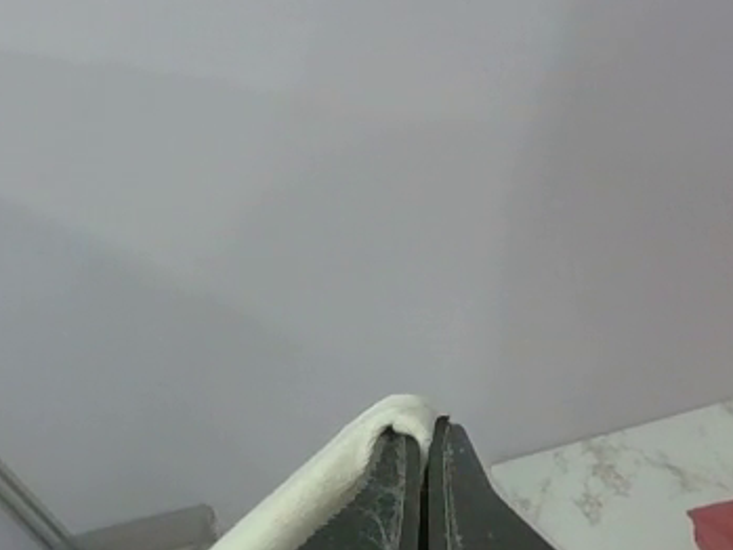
The surface at (177, 43) lies at roughly 801 millimetres from the camera.
Along the camera's viewing axis, the surface at (320, 431) is 1030 millimetres out.
Depth comparison of the surface at (379, 213) and the surface at (183, 538): the farther is the surface at (183, 538).
Looking through the camera, the surface at (517, 221) is about 835 millimetres away.
The distance from the camera to the surface at (675, 288) is 845 millimetres.
